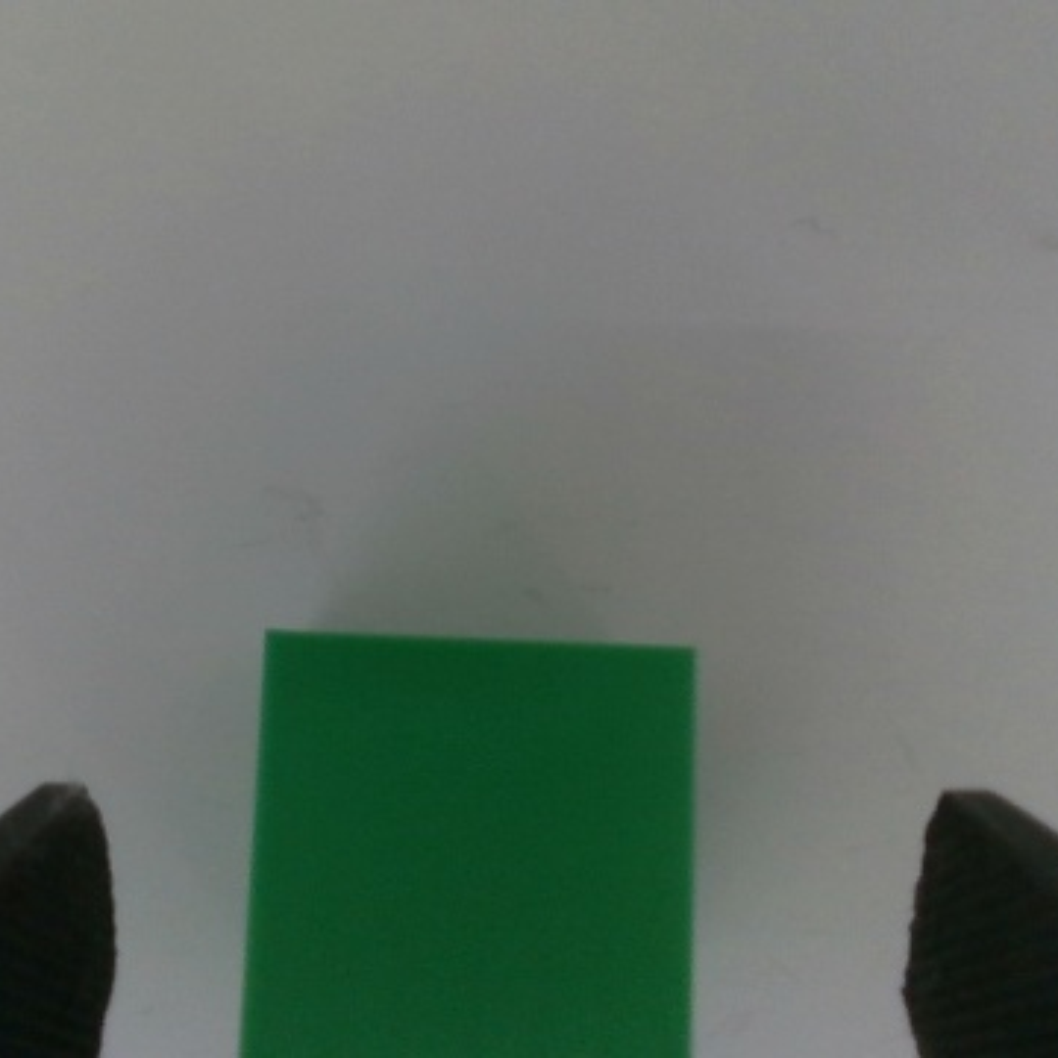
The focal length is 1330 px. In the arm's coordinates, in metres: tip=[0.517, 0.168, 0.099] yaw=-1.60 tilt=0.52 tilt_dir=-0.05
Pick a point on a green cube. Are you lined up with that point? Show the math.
Green cube: pixel (474, 809)
Where the gripper would land: (504, 859)
Error right in the image ≈ -0.003 m
Error up in the image ≈ 0.005 m
Image right, in the arm's axes = (cos(yaw), sin(yaw)) = (cos(-1.60), sin(-1.60)) = (-0.029, -1.000)
Image up, in the arm's axes = (-sin(yaw), cos(yaw)) = (1.000, -0.029)
Move = error right × image right + error up × image up = -0.003 × (-0.029, -1.000) + 0.005 × (1.000, -0.029) = (0.005, 0.003) m
Goal = tip + move = (0.517, 0.168) + (0.005, 0.003) = (0.522, 0.171) m
Distance to move = √(0.005² + 0.003²) = 0.006 m
Lined up (within 0.02 m)? 0.006 < 0.02, so yes
